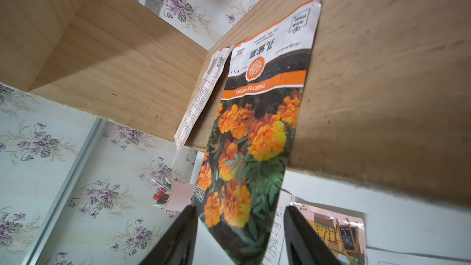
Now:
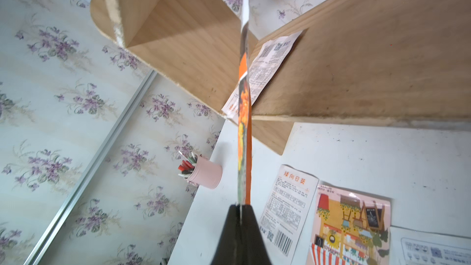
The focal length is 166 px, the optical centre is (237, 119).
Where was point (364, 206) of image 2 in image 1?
[338, 225]
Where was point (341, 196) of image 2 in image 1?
[314, 214]
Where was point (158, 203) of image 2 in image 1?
[139, 238]
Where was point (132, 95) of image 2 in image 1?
[91, 127]
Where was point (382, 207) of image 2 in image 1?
[356, 225]
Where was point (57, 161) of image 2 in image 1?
[7, 220]
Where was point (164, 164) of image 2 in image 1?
[140, 194]
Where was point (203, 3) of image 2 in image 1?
[130, 21]
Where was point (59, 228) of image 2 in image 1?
out of view
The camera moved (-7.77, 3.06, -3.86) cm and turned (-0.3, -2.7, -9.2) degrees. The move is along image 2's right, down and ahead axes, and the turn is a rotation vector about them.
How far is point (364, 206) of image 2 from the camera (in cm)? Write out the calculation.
In image 1: (338, 225)
Lens distortion: small, but non-square pixels can throw off triangulation
Estimated depth ≈ 27.6 cm
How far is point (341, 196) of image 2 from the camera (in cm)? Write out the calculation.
In image 1: (314, 214)
Lens distortion: small, but non-square pixels can throw off triangulation
Estimated depth ≈ 30.7 cm
